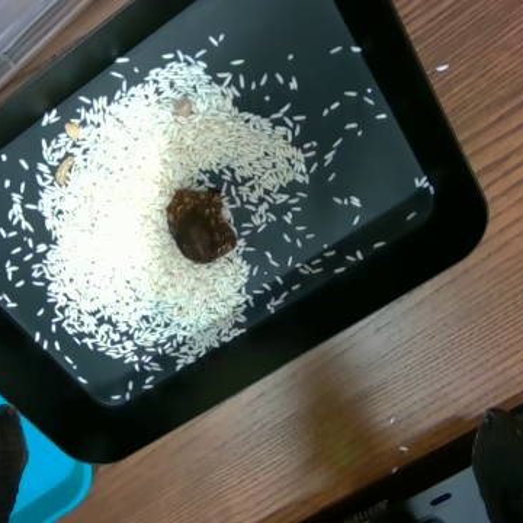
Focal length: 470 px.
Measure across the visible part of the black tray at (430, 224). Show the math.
True span: about 19.5 cm
Opposite edges: (74, 47), (266, 373)
Apparent span = sqrt((266 - 74)^2 + (373 - 47)^2) = 378 px
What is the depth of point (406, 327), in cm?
31.0
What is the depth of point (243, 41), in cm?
23.5
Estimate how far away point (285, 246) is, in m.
0.279
